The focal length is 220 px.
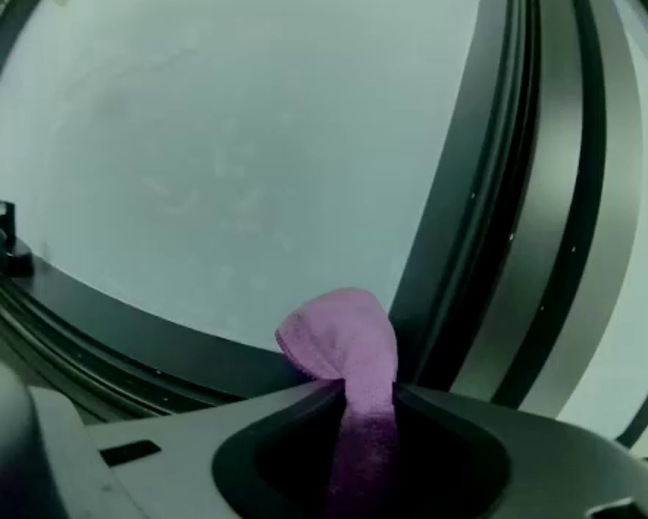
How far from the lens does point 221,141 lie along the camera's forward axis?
14.8cm

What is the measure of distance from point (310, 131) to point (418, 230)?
103mm

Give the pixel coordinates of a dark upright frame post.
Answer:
(523, 163)

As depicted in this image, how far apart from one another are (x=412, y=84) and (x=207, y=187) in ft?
0.542

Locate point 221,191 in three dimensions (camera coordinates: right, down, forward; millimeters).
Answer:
(-73, -47, 153)

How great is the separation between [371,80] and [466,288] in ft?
0.515

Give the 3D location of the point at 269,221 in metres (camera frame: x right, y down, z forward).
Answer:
(-0.038, -0.026, 0.156)

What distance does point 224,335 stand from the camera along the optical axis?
0.169m

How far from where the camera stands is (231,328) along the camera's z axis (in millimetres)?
169

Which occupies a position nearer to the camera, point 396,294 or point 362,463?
point 362,463

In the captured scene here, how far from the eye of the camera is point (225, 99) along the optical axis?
0.467ft

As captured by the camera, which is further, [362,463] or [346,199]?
[346,199]

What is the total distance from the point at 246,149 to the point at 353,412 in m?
0.172

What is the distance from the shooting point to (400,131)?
0.464ft

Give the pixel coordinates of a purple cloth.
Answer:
(347, 355)

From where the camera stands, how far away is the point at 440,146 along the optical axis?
0.464ft

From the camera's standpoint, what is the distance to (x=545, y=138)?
0.062 metres

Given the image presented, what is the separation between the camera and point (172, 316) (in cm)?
16.8

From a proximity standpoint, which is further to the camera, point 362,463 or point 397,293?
point 397,293
